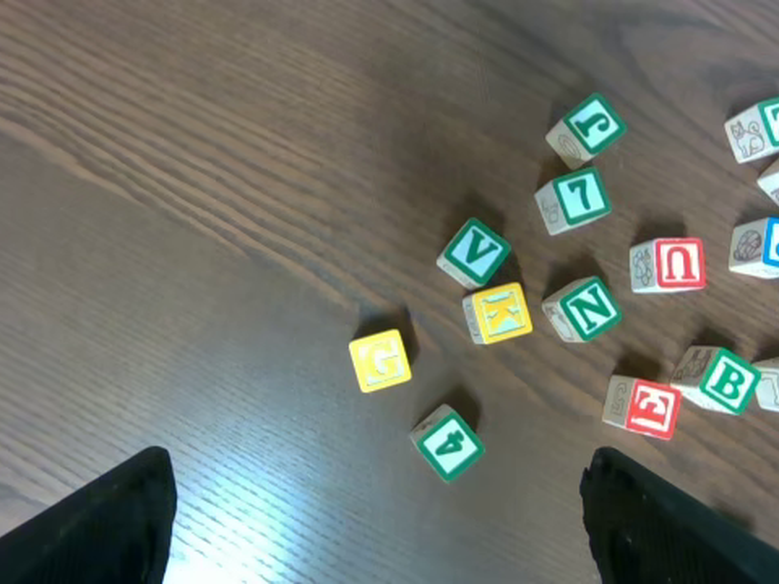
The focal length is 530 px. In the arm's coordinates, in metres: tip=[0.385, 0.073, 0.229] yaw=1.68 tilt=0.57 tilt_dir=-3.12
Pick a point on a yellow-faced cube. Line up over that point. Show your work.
Yellow-faced cube: at (377, 354)
Where the gripper would land: (351, 387)
Offset right in the picture ≈ 0.013 m
Offset up in the picture ≈ 0.021 m
Picture right, in the arm's axes = (cos(yaw), sin(yaw)) = (cos(1.68), sin(1.68)) = (-0.109, 0.994)
Picture up, in the arm's axes = (-sin(yaw), cos(yaw)) = (-0.994, -0.109)
Move = offset right * picture right + offset up * picture up = 0.013 * (-0.109, 0.994) + 0.021 * (-0.994, -0.109) = (-0.022, 0.011) m
New position = tip + move = (0.385, 0.073) + (-0.022, 0.011) = (0.363, 0.084) m
Length of the move = sqrt((-0.022)^2 + 0.011^2) = 0.025 m
Lined up already (within 0.02 m)? 0.025 >= 0.02, so no
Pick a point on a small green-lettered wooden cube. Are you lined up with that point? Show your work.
Small green-lettered wooden cube: at (448, 445)
Where the gripper would land: (351, 387)
Offset right in the picture ≈ 0.055 m
Offset up in the picture ≈ -0.030 m
Picture right, in the arm's axes = (cos(yaw), sin(yaw)) = (cos(1.68), sin(1.68)) = (-0.109, 0.994)
Picture up, in the arm's axes = (-sin(yaw), cos(yaw)) = (-0.994, -0.109)
Move = offset right * picture right + offset up * picture up = 0.055 * (-0.109, 0.994) + (-0.030) * (-0.994, -0.109) = (0.024, 0.058) m
New position = tip + move = (0.385, 0.073) + (0.024, 0.058) = (0.409, 0.131) m
Length of the move = sqrt(0.024^2 + 0.058^2) = 0.063 m
Lined up (within 0.02 m)? 0.063 >= 0.02, so no
